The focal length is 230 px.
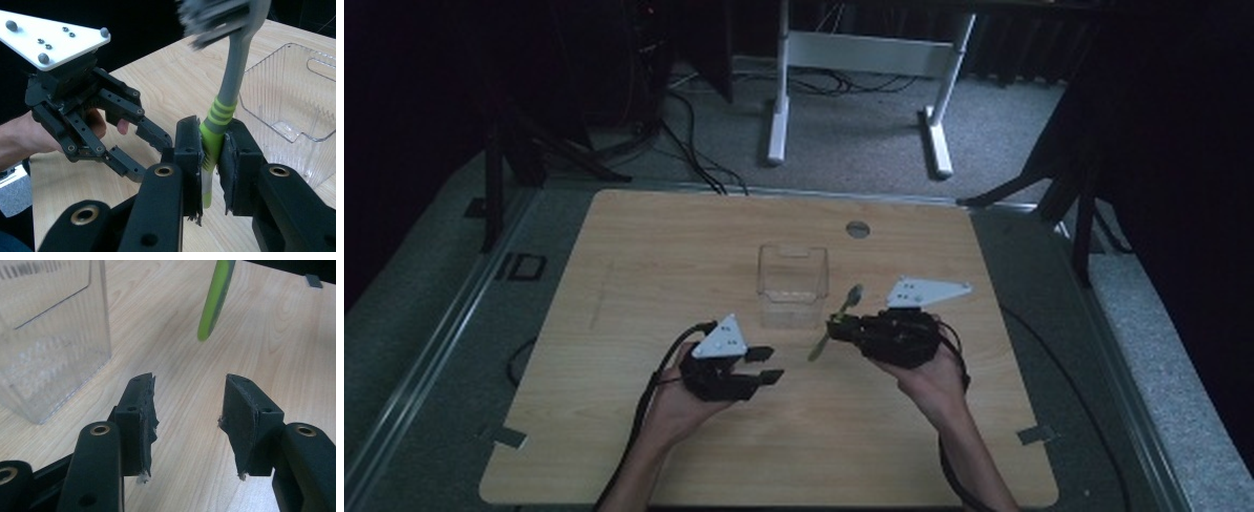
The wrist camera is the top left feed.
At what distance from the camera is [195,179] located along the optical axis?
7.7 cm

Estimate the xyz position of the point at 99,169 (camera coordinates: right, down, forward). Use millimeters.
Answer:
(-99, 64, 341)

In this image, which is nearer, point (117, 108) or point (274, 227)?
point (274, 227)

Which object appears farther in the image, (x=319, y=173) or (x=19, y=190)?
(x=19, y=190)

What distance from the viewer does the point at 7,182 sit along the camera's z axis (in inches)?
47.01

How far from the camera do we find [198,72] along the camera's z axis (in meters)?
0.460

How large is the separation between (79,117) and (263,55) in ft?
1.262

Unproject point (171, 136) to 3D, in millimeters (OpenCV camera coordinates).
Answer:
(6, 15, 356)

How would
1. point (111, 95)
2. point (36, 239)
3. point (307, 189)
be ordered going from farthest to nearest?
1. point (36, 239)
2. point (111, 95)
3. point (307, 189)

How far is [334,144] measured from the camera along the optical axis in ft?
0.590

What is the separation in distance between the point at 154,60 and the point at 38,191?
356mm

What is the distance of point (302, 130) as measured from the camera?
0.293 m

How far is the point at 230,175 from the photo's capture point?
3.13 inches

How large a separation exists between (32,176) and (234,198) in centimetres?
37.2

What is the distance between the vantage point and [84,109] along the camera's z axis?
23.3 cm

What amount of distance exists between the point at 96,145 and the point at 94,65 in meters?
0.074

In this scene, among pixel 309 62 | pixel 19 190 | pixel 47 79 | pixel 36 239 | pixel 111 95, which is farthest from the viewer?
pixel 19 190

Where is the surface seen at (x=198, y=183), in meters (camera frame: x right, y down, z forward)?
(0.011, 0.020, 0.078)

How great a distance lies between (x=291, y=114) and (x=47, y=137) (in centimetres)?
29.8

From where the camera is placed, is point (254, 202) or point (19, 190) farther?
point (19, 190)

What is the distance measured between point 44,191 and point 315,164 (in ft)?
1.126

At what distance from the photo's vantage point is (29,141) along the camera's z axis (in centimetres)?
27.2

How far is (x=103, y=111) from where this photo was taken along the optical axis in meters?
0.437
